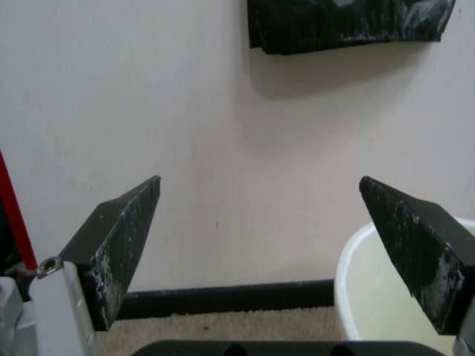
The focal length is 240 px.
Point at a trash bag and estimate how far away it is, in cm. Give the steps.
Position in the image: (284, 26)
Opposite edges: (249, 27), (445, 27)
Size in the image = 445 - 249 = 196 px
Actual size ≈ 28.0 cm
Distance from the camera = focal length * actual size / size in the image = 240 * 28.0 / 196 = 34.3 cm
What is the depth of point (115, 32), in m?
0.356
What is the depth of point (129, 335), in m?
0.507
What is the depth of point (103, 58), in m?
0.367
